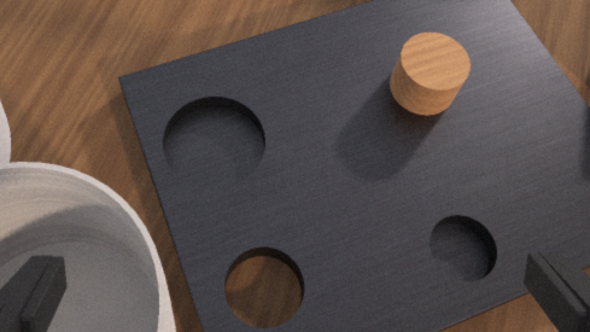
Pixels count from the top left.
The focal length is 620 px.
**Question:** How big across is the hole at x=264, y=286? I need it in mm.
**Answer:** 24

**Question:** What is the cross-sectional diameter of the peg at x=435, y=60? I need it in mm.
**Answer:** 23

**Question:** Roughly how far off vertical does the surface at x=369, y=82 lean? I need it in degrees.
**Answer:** 90

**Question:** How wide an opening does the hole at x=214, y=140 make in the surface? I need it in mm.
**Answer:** 34

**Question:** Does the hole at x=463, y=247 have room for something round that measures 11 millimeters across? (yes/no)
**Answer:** Yes.

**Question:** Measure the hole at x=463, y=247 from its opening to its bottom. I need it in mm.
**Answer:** 8

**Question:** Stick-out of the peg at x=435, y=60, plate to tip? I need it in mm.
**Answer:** 17

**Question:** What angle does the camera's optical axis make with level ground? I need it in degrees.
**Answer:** 65

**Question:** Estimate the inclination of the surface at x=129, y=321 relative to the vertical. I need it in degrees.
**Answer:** 90

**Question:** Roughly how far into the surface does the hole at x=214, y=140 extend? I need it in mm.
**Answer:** 8

